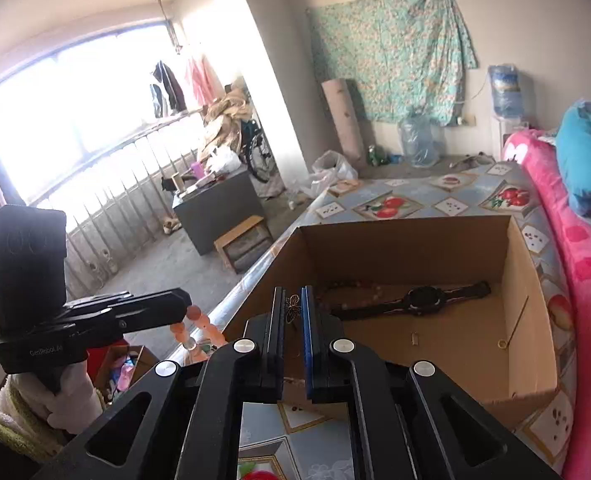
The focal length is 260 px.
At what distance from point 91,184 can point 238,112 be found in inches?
56.28

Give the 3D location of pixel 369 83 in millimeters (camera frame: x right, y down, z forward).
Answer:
(561, -1183, 1628)

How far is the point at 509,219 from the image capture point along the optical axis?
22.7 cm

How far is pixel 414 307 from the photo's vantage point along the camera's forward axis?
0.971 feet

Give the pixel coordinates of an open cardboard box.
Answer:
(517, 277)

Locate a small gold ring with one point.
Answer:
(502,344)

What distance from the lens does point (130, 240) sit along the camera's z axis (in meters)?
2.011

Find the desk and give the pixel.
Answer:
(416, 193)

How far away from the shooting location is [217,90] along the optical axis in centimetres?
200.6

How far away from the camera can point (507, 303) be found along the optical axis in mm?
236

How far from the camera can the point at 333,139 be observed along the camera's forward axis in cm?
192.7

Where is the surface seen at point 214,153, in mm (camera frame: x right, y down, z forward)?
(-585, -622, 1721)

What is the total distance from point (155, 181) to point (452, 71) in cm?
265.0

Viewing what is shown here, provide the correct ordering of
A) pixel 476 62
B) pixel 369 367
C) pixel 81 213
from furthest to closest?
pixel 81 213 → pixel 476 62 → pixel 369 367

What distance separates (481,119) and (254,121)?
180.0 cm

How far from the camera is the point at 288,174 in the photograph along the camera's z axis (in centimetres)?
181.3

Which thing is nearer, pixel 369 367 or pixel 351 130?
pixel 369 367

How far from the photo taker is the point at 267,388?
0.072 meters

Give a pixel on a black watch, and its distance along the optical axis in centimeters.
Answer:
(420, 298), 30.1 centimeters

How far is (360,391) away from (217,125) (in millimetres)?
2125

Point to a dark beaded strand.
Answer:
[349, 285]
